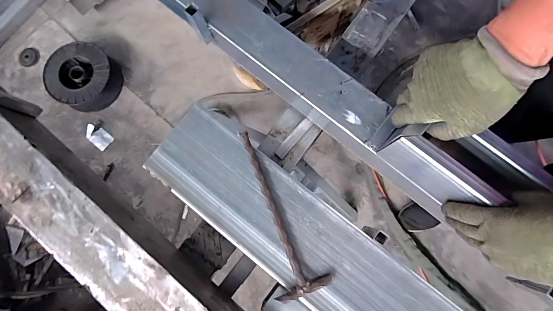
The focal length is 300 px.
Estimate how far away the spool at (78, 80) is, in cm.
122.3
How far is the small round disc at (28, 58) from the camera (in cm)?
131.0
